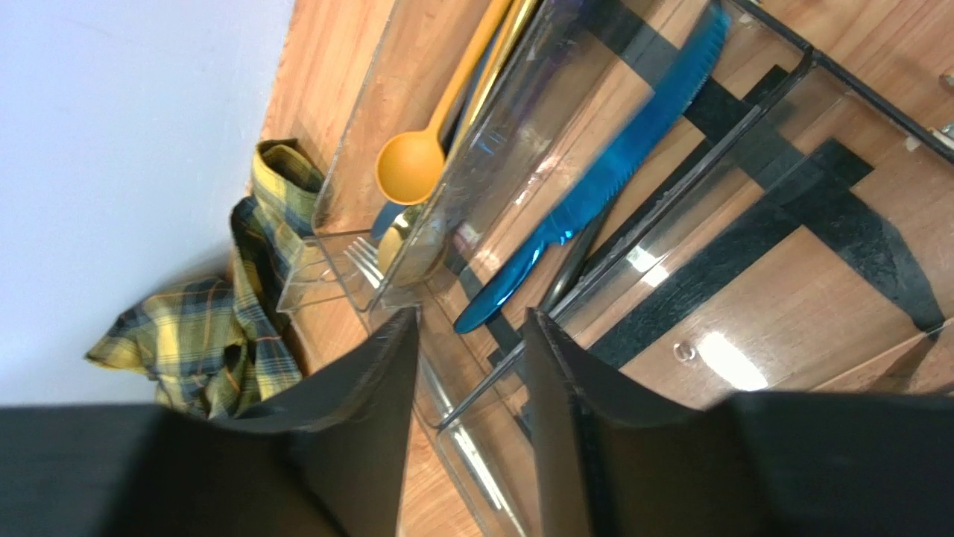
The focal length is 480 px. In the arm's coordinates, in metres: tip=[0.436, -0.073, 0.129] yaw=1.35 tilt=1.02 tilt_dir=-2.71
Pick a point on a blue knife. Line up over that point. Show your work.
Blue knife: pixel (605, 168)
Where the gripper would land: (635, 279)
Offset right in the image ≈ -0.015 m
Offset up in the image ≈ 0.052 m
Image right, in the arm's axes = (cos(yaw), sin(yaw)) = (cos(1.35), sin(1.35)) = (0.219, 0.976)
Image up, in the arm's axes = (-sin(yaw), cos(yaw)) = (-0.976, 0.219)
Move = offset right × image right + offset up × image up = -0.015 × (0.219, 0.976) + 0.052 × (-0.976, 0.219) = (-0.054, -0.003) m
Goal = tip + move = (0.436, -0.073) + (-0.054, -0.003) = (0.382, -0.076) m
Distance to move = √((-0.054)² + (-0.003)²) = 0.054 m
Lined up already (within 0.02 m)? 0.054 ≥ 0.02, so no
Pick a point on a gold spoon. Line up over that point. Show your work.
Gold spoon: pixel (413, 166)
Where the gripper would land: (635, 279)
Offset right in the image ≈ -0.128 m
Offset up in the image ≈ 0.058 m
Image right, in the arm's axes = (cos(yaw), sin(yaw)) = (cos(1.35), sin(1.35)) = (0.219, 0.976)
Image up, in the arm's axes = (-sin(yaw), cos(yaw)) = (-0.976, 0.219)
Move = offset right × image right + offset up × image up = -0.128 × (0.219, 0.976) + 0.058 × (-0.976, 0.219) = (-0.085, -0.112) m
Goal = tip + move = (0.436, -0.073) + (-0.085, -0.112) = (0.351, -0.185) m
Distance to move = √((-0.085)² + (-0.112)²) = 0.141 m
Lined up already (within 0.02 m)? 0.141 ≥ 0.02, so no
